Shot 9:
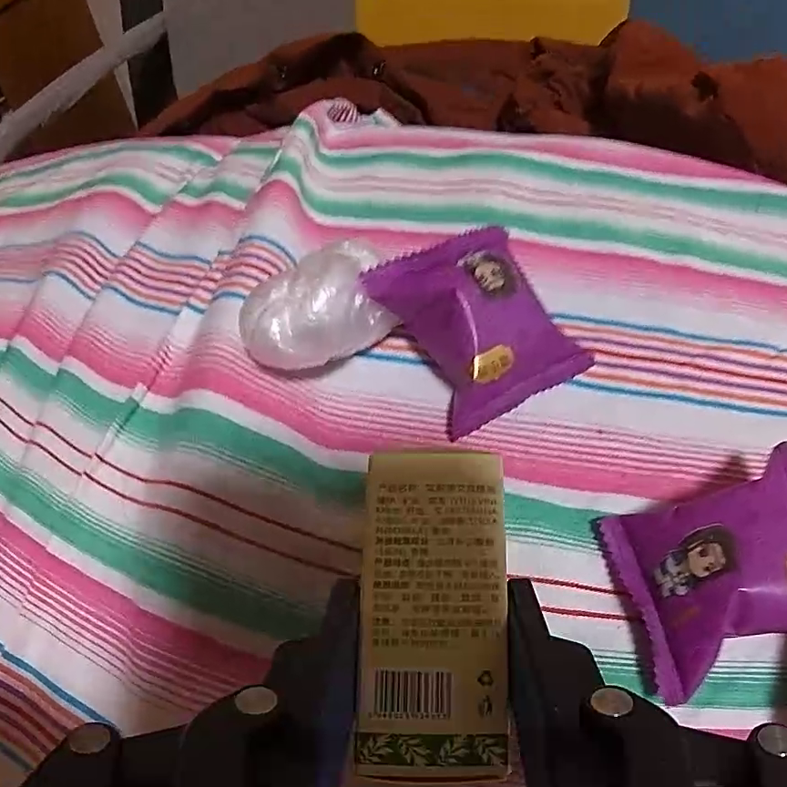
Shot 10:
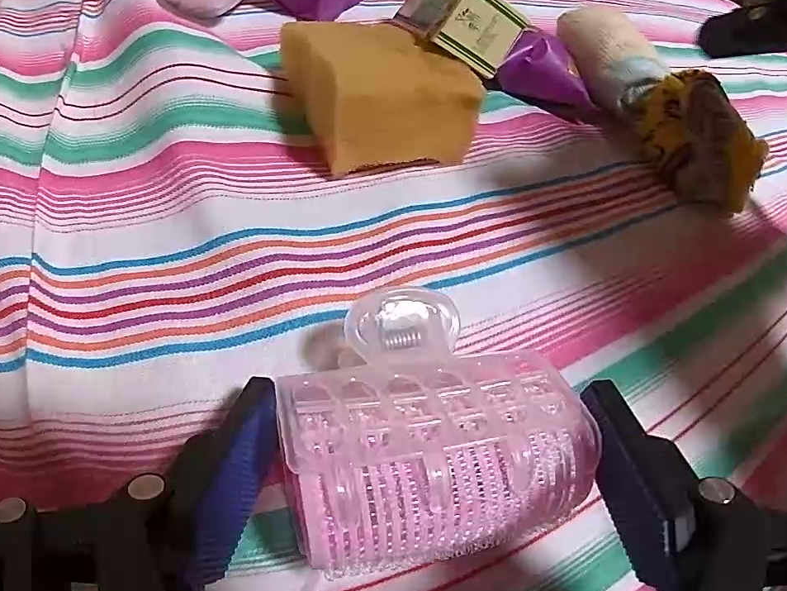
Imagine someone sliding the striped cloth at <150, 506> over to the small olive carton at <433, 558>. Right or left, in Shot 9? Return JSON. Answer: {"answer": "right"}
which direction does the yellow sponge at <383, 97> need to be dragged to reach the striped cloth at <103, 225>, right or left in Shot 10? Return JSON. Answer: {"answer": "left"}
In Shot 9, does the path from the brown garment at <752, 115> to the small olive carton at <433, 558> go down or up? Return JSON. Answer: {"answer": "down"}
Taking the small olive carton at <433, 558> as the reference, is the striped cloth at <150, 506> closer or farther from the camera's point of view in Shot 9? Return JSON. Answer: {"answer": "farther"}
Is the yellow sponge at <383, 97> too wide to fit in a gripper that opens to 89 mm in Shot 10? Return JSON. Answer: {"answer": false}
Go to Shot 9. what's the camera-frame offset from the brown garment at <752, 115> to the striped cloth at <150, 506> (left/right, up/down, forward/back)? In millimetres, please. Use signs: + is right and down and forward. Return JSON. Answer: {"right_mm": -270, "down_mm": 205, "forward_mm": -76}
